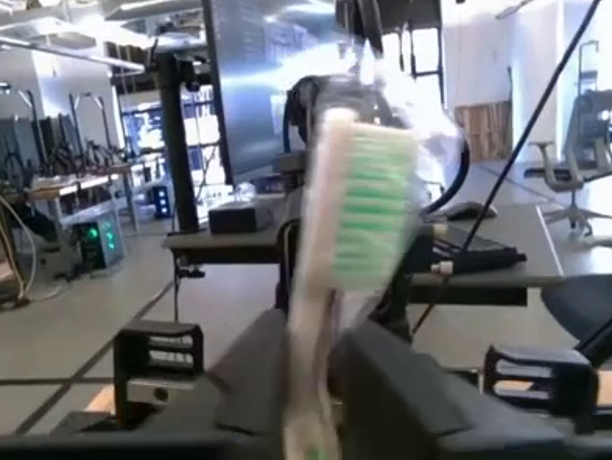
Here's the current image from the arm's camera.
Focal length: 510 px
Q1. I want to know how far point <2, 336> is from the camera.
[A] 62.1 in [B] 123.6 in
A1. [B] 123.6 in

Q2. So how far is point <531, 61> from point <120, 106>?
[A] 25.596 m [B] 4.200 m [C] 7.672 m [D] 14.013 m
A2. [B] 4.200 m

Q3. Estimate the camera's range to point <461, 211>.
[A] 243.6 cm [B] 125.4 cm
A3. [B] 125.4 cm

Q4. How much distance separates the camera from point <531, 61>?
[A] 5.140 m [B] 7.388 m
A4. [A] 5.140 m

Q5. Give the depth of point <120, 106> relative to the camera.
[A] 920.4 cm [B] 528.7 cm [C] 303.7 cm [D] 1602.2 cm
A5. [B] 528.7 cm

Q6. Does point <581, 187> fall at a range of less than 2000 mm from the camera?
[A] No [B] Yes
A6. [A] No

